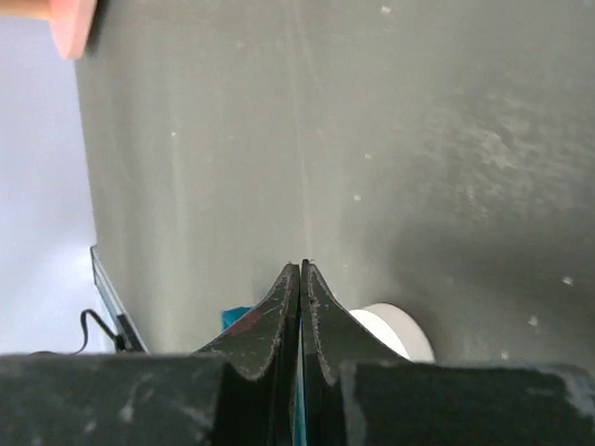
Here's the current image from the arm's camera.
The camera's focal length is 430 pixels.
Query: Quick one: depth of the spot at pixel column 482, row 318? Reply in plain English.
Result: Around 12.4 centimetres.
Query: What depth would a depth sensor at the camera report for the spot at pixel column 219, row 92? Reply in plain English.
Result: About 24.4 centimetres.
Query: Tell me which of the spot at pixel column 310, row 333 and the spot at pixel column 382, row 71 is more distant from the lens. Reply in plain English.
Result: The spot at pixel column 382, row 71, I'd say.
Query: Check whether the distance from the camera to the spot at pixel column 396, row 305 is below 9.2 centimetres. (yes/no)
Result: no
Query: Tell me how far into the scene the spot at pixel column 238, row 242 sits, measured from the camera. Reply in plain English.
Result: Its depth is about 25.7 centimetres.
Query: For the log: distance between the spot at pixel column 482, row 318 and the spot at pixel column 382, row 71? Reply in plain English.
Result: 8.3 centimetres or so.
